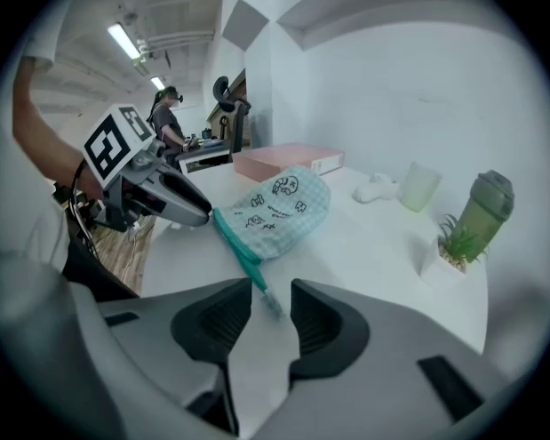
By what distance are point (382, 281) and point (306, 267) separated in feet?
0.315

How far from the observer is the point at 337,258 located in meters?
0.161

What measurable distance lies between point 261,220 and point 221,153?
4.124ft

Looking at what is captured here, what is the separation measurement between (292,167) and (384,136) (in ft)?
1.474

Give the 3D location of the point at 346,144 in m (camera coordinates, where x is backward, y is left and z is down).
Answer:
(-0.502, -0.321, -0.333)

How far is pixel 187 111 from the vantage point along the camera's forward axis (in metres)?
3.181

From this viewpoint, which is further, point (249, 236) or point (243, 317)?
point (249, 236)

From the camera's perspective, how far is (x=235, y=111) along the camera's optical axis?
0.585 metres

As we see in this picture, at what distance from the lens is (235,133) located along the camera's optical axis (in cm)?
56.0

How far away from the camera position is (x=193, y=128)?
11.705ft

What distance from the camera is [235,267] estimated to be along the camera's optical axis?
15.6 centimetres

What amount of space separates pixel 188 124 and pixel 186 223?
209.98 inches

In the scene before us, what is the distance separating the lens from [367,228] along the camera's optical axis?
200 mm

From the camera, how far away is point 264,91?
548mm

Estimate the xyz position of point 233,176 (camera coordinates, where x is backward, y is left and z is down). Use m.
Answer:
(-0.402, 0.133, -0.138)

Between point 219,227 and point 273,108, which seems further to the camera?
point 273,108

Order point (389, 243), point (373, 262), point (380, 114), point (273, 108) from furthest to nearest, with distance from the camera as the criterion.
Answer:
point (273, 108) → point (380, 114) → point (389, 243) → point (373, 262)

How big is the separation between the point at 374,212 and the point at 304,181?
0.560ft

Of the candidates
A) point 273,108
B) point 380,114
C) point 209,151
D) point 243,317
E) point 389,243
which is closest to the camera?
point 243,317

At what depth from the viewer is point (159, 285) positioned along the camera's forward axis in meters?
0.127

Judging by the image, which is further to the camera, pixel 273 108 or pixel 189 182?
pixel 273 108

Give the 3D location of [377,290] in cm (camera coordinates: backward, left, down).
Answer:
(-12.2, -11.6, 8.2)

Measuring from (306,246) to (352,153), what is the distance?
1.782ft
